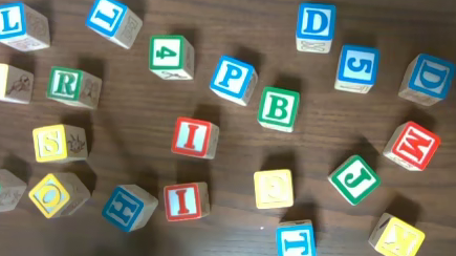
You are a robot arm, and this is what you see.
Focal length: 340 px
**If a caption for this image read 'the green-edged cube near (x=353, y=178) is on the left, the yellow-faced cube near (x=274, y=195) is on the right', would the caption contain an error?
A) yes B) no**
A)

**In a mirror-image copy of this picture, where would the green-edged cube near (x=353, y=178) be relative to the yellow-faced cube near (x=274, y=195): right or left?
A) left B) right**
A)

